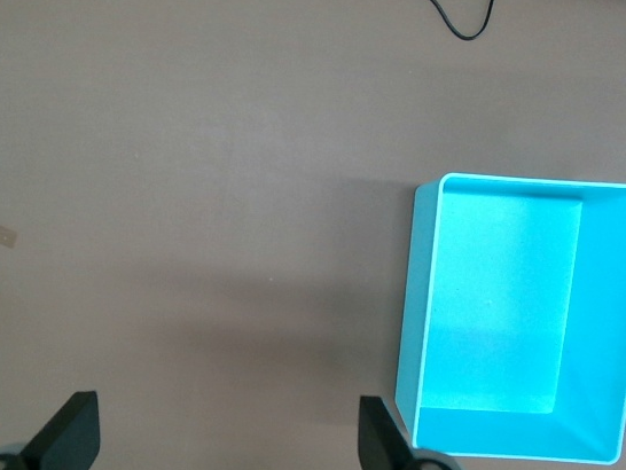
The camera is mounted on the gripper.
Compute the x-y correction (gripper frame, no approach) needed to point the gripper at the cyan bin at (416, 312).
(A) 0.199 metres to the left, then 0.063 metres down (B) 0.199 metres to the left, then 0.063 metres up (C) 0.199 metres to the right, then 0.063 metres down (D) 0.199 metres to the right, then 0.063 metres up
C
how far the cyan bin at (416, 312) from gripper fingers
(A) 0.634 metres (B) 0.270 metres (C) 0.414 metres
C
